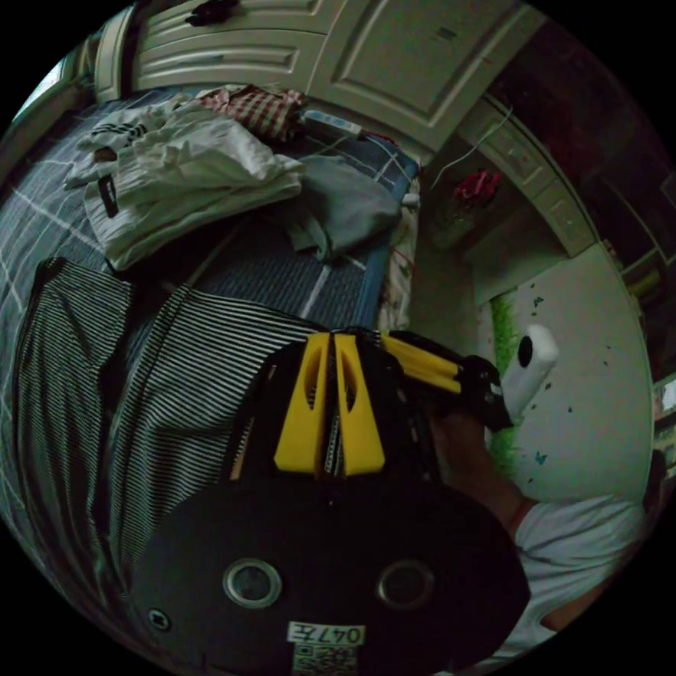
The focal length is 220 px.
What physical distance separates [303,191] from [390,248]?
0.313 metres

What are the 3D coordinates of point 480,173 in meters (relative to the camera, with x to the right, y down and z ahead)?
(0.809, -0.918, 0.838)

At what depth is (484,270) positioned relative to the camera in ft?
6.626

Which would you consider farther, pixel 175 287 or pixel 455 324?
pixel 455 324

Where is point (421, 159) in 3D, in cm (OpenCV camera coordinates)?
(47.1, -98.4, 90.1)

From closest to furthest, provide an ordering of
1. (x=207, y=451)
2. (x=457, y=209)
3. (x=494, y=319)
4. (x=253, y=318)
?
1. (x=207, y=451)
2. (x=253, y=318)
3. (x=457, y=209)
4. (x=494, y=319)

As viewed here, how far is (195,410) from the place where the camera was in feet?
1.043

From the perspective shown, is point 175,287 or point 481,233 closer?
point 175,287

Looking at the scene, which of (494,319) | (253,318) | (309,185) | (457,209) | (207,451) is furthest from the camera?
(494,319)

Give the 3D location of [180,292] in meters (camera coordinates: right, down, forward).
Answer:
(-0.325, -0.094, 0.370)

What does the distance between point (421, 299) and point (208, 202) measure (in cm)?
167.1

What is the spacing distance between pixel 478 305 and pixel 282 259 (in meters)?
2.239

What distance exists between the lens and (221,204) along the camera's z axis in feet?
1.206

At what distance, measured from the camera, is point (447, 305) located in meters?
1.843

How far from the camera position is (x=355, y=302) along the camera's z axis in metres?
0.508

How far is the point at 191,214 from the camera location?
0.335m

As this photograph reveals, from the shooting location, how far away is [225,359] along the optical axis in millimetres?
365

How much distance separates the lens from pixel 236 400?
349 millimetres

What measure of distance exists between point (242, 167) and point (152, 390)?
18.97 inches

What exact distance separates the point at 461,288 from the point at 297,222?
2064 mm

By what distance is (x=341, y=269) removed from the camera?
52.4cm

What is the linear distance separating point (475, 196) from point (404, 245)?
0.803 meters

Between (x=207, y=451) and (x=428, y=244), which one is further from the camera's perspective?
(x=428, y=244)
